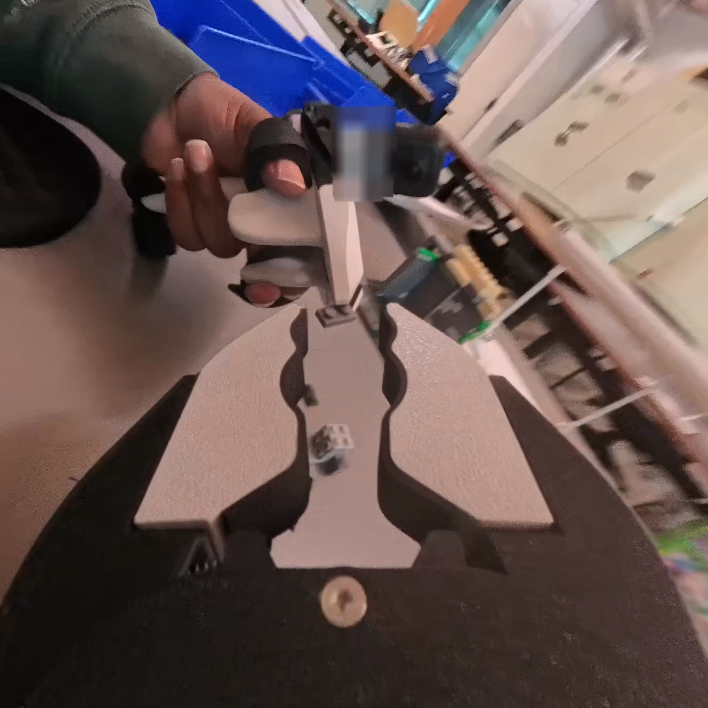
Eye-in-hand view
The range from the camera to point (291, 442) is 3.0 in.
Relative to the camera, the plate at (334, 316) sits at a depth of 6.1 in.
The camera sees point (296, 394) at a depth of 4.1 in.
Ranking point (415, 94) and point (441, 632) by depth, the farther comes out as point (415, 94).
